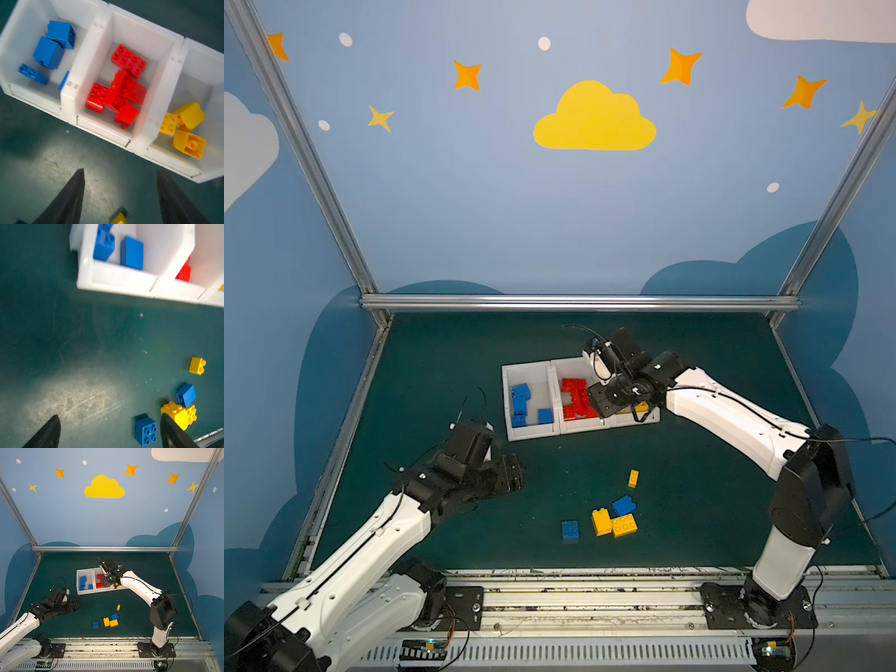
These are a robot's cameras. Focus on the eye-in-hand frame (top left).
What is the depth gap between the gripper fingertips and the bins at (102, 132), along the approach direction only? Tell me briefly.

10.5 centimetres more.

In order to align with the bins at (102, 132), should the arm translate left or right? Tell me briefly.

Left, that's it.

